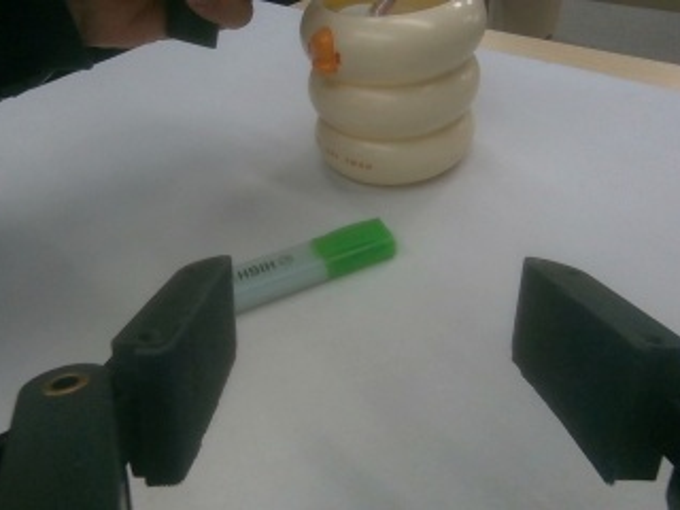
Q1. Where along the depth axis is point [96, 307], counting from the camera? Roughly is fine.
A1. ~24 cm

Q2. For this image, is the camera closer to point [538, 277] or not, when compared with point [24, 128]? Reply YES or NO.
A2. YES

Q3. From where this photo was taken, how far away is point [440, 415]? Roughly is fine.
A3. ~18 cm

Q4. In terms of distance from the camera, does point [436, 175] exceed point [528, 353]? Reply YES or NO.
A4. YES

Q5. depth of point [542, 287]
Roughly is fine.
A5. ~9 cm

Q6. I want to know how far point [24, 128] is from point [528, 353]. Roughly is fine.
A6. ~45 cm

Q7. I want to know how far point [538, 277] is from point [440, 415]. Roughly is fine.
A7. ~11 cm

